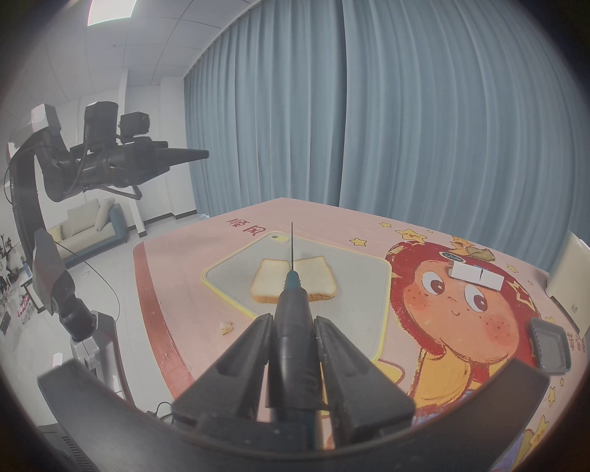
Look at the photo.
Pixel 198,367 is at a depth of 107 millimeters.
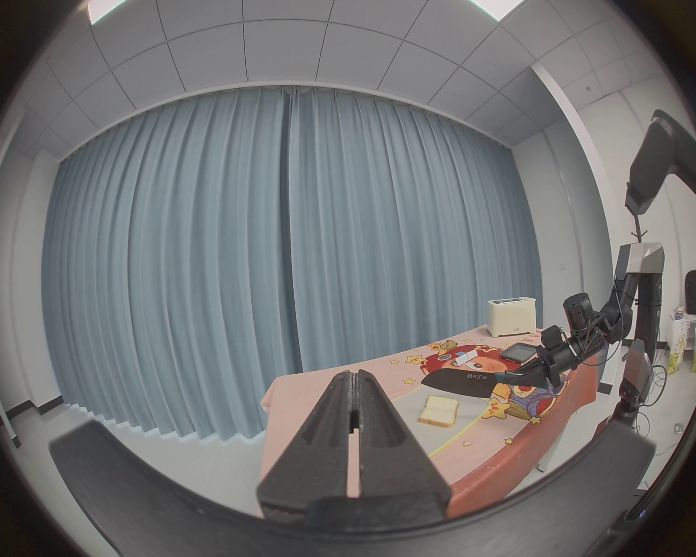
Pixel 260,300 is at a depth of 1065 millimeters.
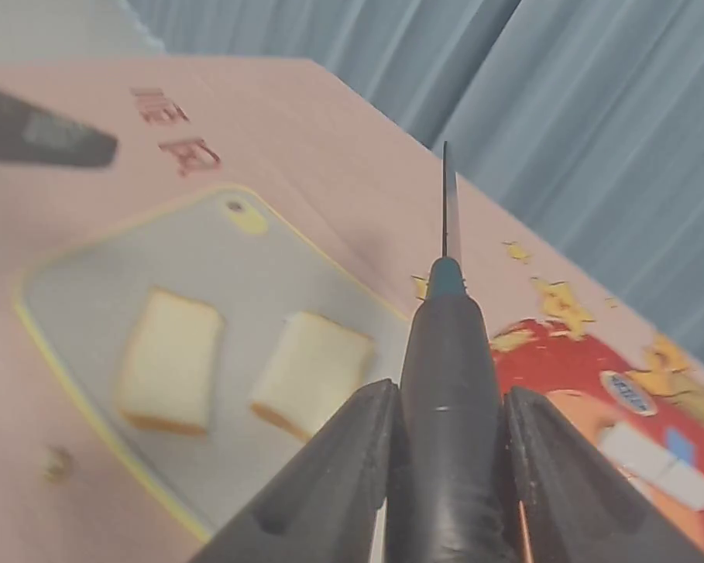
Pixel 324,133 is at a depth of 456 millimeters.
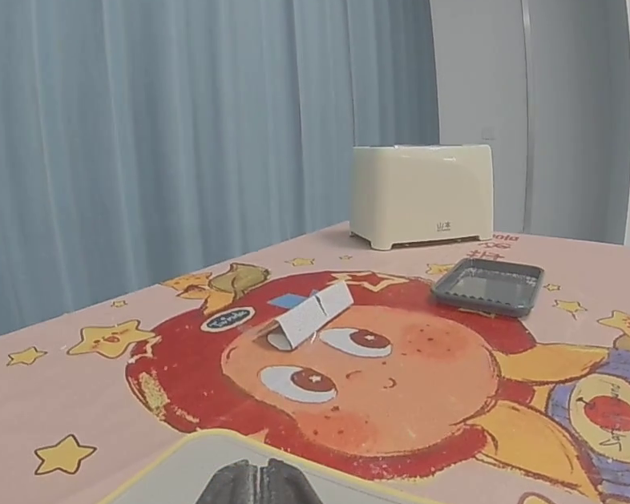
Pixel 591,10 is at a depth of 2125 millimeters.
